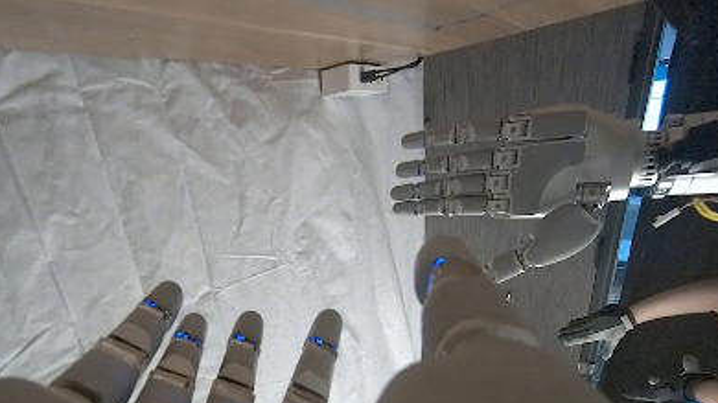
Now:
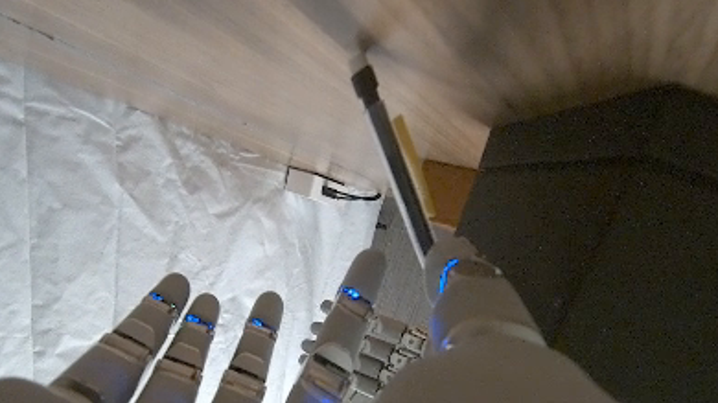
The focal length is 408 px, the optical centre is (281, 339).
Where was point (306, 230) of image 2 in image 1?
[354, 132]
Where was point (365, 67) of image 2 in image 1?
out of view
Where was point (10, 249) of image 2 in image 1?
[108, 229]
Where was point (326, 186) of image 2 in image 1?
[363, 71]
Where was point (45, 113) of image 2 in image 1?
[98, 92]
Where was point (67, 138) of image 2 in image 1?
[122, 110]
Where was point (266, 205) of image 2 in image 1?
[309, 116]
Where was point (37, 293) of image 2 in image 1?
[141, 265]
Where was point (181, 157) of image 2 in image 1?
[220, 94]
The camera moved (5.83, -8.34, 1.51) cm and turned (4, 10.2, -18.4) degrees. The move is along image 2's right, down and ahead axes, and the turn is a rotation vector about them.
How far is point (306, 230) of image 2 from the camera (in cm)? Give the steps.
Same point in image 1: (354, 132)
Lens distortion: small, but non-square pixels can throw off triangulation
Depth ≈ 95.0 cm
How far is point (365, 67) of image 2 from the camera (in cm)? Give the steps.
Same point in image 1: out of view, so can't triangulate
Depth ≈ 13.6 cm
